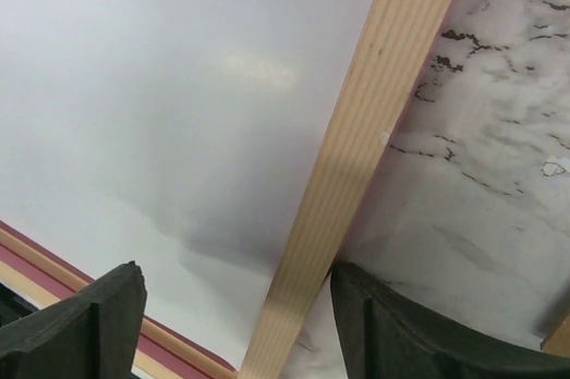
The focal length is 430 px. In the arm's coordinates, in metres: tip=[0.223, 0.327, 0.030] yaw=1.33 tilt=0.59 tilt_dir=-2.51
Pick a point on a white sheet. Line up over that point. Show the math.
White sheet: at (145, 85)
Spot straight below the gripper: (262, 247)
Gap right in the image ≈ -0.045 m
Gap up in the image ≈ 0.058 m
Image right, in the arm's axes = (cos(yaw), sin(yaw)) = (cos(1.33), sin(1.33)) = (0.238, 0.971)
Image up, in the arm's axes = (-sin(yaw), cos(yaw)) = (-0.971, 0.238)
Move = gap right * image right + gap up * image up = -0.045 * (0.238, 0.971) + 0.058 * (-0.971, 0.238) = (-0.067, -0.030) m
Goal = tip + move = (0.223, 0.327) + (-0.067, -0.030) = (0.156, 0.297) m
Length of the move = sqrt((-0.067)^2 + (-0.030)^2) = 0.073 m
Lined up before moving (within 0.02 m)? 0.073 >= 0.02, so no
